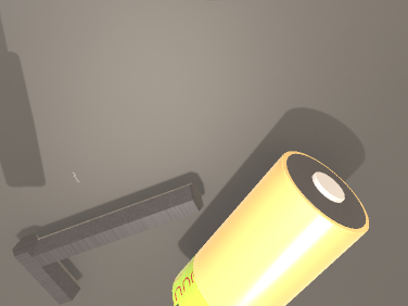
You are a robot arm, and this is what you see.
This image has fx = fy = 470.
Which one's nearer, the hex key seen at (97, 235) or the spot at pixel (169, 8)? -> the spot at pixel (169, 8)
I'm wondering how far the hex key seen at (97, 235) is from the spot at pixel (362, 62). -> 3.1 in
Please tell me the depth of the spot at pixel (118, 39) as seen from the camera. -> 4.1 in
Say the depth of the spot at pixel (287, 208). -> 4.1 in
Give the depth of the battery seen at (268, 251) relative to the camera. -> 4.2 in
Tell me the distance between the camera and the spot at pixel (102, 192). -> 5.0 in
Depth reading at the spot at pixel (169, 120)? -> 4.5 in
